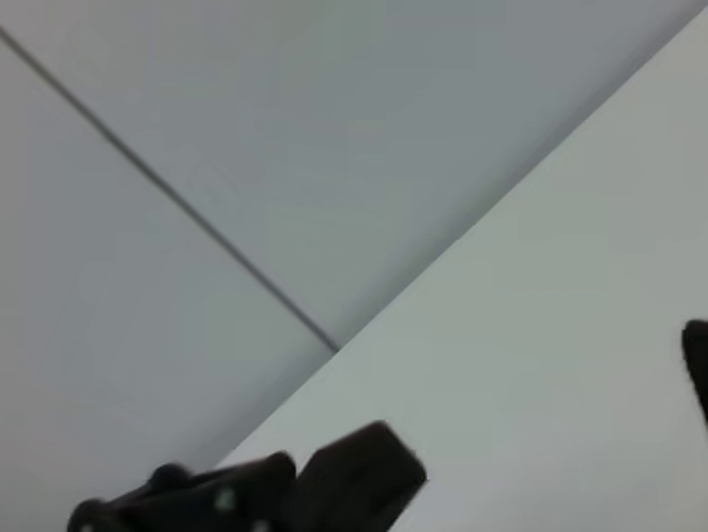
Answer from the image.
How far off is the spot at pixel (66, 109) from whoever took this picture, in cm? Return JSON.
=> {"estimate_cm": 62.4}
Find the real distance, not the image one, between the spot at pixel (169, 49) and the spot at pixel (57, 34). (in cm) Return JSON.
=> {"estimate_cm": 5.9}
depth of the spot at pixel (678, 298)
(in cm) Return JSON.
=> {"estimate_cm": 53.2}
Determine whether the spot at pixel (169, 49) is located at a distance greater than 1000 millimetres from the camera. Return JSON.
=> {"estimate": false}
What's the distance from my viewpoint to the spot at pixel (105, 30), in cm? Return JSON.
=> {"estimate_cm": 61.4}
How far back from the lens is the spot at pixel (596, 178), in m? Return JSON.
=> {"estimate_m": 0.651}
